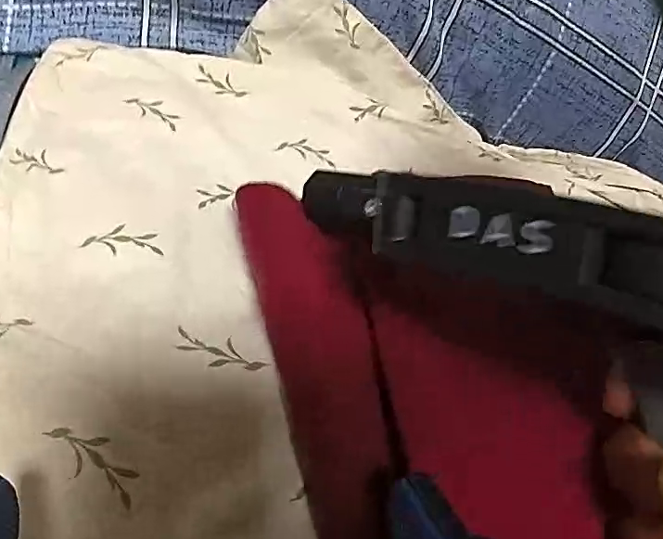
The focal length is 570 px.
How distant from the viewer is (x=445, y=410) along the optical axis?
0.495 ft

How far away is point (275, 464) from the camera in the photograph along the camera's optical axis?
5.54 inches

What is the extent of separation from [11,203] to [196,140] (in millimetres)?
77

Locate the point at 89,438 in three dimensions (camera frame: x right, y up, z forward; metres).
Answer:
(-0.057, -0.041, 0.124)

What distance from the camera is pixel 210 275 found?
0.17 meters

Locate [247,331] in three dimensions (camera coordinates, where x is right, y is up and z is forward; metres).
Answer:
(-0.024, -0.018, 0.159)

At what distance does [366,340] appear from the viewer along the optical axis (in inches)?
6.36

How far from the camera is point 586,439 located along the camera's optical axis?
0.488 feet

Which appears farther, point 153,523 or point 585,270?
point 153,523

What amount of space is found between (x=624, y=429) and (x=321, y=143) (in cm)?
16.8

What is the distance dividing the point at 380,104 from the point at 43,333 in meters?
0.19

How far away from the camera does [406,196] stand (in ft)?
0.39

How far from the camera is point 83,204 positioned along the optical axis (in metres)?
0.18

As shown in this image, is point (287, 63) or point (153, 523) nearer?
point (153, 523)

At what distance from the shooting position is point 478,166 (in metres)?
0.28

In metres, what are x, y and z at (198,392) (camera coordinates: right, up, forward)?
(-0.034, -0.032, 0.142)

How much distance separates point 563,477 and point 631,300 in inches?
2.90

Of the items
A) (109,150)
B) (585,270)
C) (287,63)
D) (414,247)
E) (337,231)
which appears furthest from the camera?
(287,63)

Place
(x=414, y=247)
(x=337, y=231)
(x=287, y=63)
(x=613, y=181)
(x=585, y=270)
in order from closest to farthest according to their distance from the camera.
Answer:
(x=585, y=270)
(x=414, y=247)
(x=337, y=231)
(x=287, y=63)
(x=613, y=181)

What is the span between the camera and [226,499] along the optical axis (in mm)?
131

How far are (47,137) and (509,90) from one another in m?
0.24

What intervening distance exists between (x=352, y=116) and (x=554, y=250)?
6.93 inches

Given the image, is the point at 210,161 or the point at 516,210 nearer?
the point at 516,210
